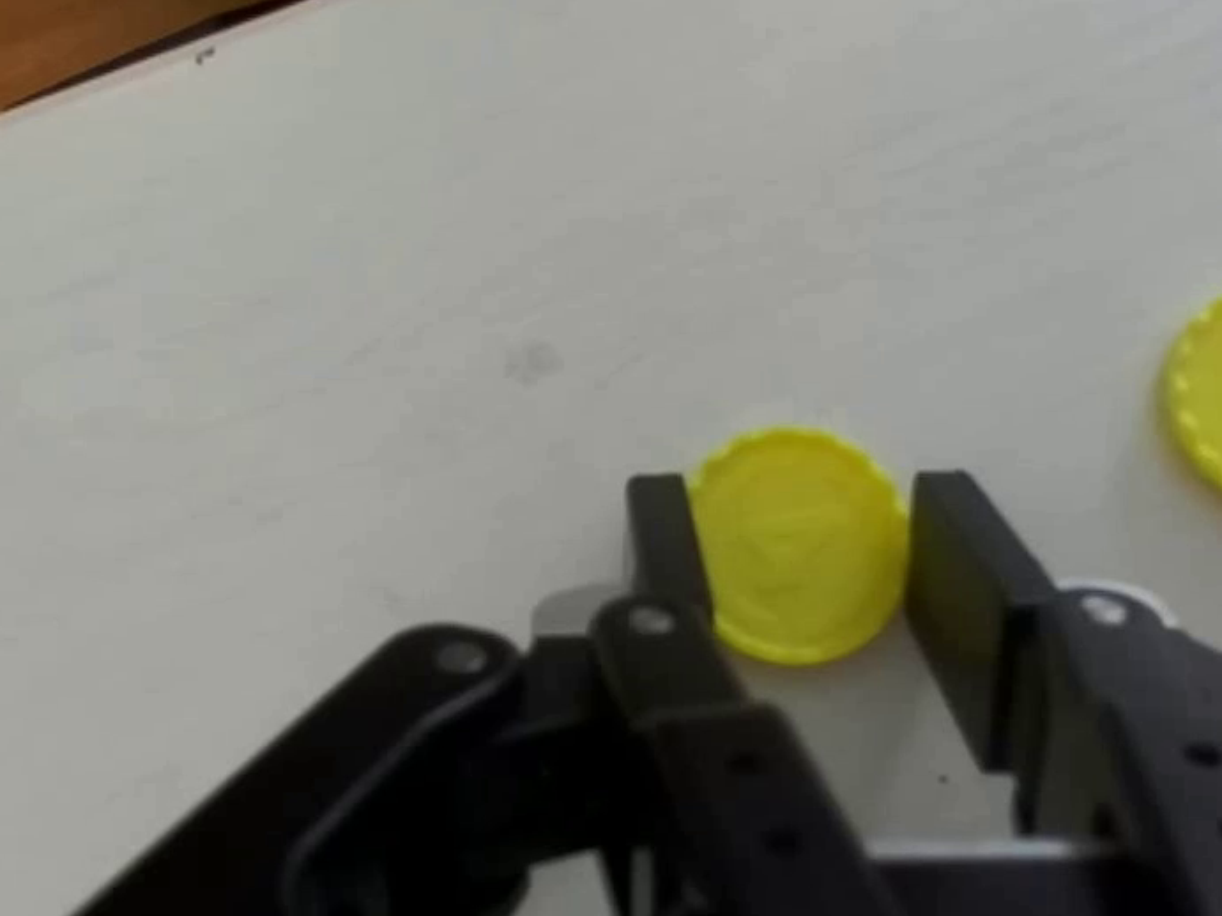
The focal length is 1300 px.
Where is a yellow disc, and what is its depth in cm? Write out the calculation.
Location: (800, 572)
Opposite edges: (782, 427), (830, 662)
Apparent size = √((830 - 782)² + (662 - 427)²) = 240 px
Physical size ≈ 3.3 cm
Distance = focal length × physical size / apparent size = 1300 × 3.3 / 240 = 17.9 cm
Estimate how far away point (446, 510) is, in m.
0.183
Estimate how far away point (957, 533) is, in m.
0.148
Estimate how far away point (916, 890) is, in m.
0.091
